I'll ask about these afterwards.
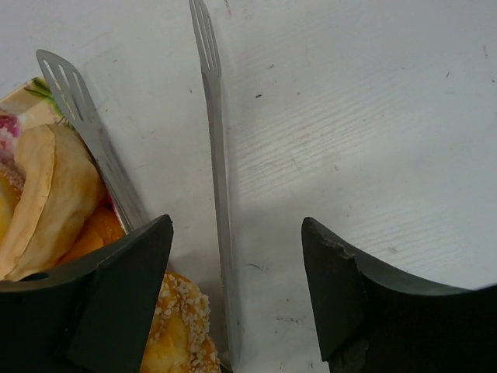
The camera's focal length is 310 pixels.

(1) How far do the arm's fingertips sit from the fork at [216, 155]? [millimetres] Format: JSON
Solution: {"value_mm": 88}
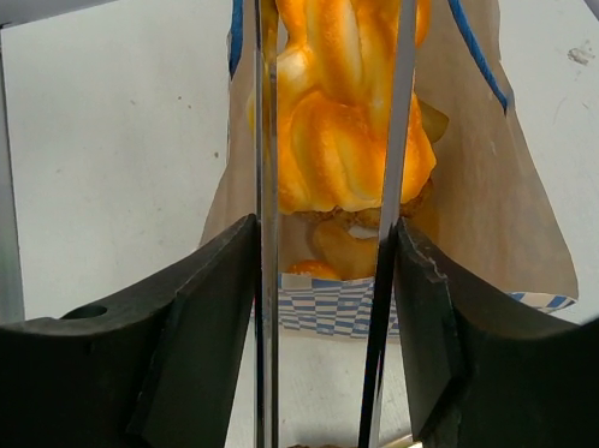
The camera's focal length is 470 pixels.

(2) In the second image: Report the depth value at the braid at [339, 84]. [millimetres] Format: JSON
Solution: {"value_mm": 172}
